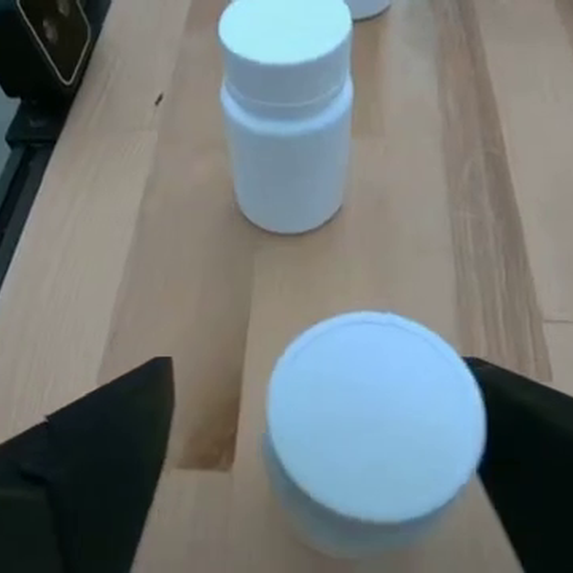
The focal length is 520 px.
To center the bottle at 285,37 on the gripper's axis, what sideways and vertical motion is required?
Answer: left: 0.5 cm / up: 7.0 cm
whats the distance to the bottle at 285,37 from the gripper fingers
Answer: 8.4 cm
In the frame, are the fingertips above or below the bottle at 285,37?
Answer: below
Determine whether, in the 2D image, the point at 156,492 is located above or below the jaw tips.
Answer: below
